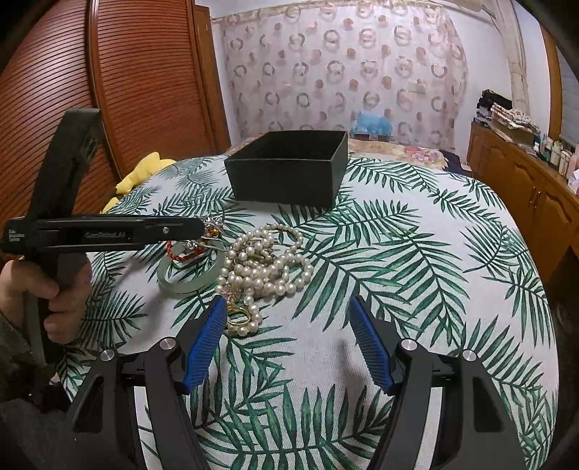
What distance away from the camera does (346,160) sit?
0.960 ft

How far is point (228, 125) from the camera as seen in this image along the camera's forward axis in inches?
87.21

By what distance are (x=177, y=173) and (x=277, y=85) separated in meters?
1.935

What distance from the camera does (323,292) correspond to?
16.2cm

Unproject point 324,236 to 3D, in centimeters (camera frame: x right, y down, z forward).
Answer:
(3.4, -0.7, 20.9)

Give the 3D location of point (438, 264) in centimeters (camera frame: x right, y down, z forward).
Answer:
(13.1, 1.8, 16.1)

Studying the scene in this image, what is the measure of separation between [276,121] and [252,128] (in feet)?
1.002

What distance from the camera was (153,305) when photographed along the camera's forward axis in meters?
0.168

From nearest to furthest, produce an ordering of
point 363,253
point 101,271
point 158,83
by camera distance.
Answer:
point 363,253 → point 101,271 → point 158,83

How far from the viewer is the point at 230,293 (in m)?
0.162

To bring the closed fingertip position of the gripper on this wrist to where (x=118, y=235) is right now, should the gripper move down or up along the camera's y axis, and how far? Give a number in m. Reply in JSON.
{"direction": "up", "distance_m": 0.042}

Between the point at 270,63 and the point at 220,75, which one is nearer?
the point at 270,63

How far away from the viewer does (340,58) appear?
1423 millimetres

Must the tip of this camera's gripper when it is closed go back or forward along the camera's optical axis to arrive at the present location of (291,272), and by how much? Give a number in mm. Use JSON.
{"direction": "forward", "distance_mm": 52}

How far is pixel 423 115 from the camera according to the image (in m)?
1.460

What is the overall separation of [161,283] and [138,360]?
0.136 m

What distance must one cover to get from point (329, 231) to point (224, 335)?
13.4cm

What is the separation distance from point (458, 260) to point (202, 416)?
0.235 metres

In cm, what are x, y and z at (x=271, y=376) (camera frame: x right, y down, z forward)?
(-1.0, 8.1, 11.9)

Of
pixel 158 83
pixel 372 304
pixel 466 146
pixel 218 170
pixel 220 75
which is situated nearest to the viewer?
pixel 372 304

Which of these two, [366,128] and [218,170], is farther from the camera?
[366,128]

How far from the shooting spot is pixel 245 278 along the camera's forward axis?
6.29 inches

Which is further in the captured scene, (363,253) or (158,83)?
(158,83)

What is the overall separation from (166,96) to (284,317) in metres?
1.294

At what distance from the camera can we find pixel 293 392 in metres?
0.109

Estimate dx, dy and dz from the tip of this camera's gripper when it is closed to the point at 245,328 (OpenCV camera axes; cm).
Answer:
(-3.0, 2.0, 1.1)

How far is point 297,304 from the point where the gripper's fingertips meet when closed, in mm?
29
